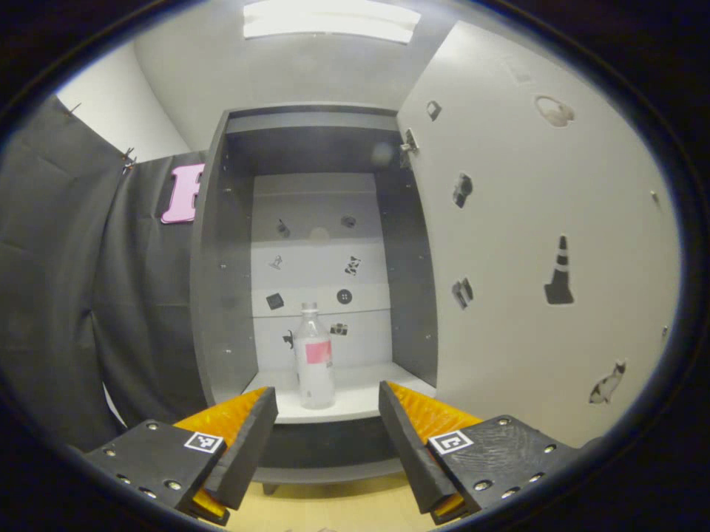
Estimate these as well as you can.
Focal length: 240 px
depth of the spot at pixel (x=168, y=195) (centimetres) = 74.7
excess range of the spot at pixel (x=381, y=230) relative to the open cabinet seen at (x=211, y=295) (centimetres) = 37.4
the spot at pixel (x=218, y=107) camera range (centimetres) = 140.5
closer to camera (the spot at pixel (x=301, y=363) vs the spot at pixel (x=399, y=267)) = spot at pixel (x=301, y=363)
